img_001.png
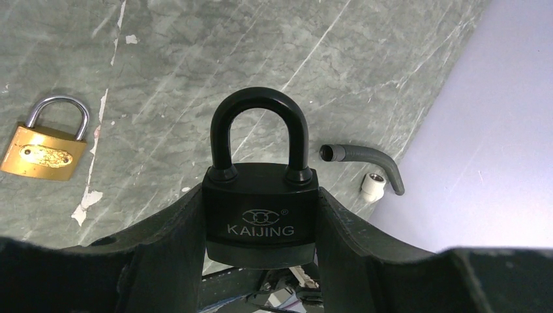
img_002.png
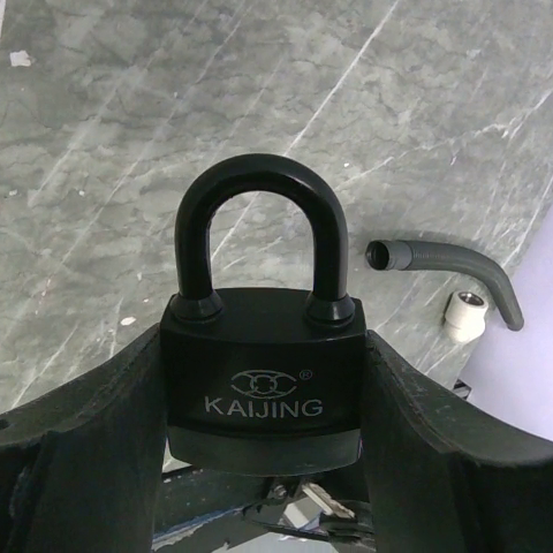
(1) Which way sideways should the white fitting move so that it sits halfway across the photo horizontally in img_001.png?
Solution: Left
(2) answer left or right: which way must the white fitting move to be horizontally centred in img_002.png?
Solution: Left
